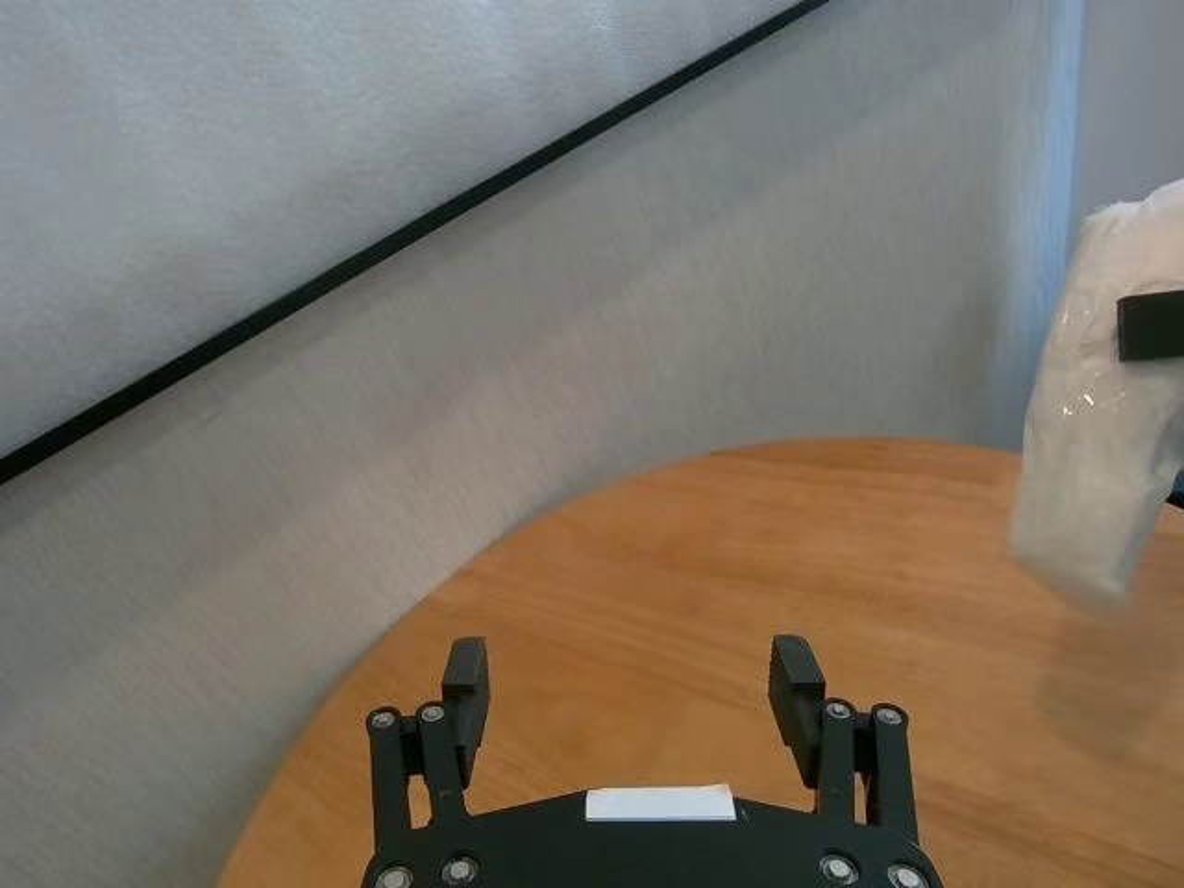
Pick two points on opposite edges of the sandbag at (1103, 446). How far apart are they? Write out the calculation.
Real span ≈ 12.5 cm
Edges: (1084, 594), (1136, 203)
Span in the image = √((1136 − 1084)² + (594 − 203)²) = 394 px
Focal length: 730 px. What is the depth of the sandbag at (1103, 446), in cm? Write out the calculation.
Depth = focal length × real span / span in the image = 730 × 12.5 / 394 = 23.2 cm
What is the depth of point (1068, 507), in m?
0.22
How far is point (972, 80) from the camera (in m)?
0.83
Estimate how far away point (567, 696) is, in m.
0.44
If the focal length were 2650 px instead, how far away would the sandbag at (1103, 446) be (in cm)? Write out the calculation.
Depth = focal length × real span / span in the image = 2650 × 12.5 / 394 = 84.1 cm
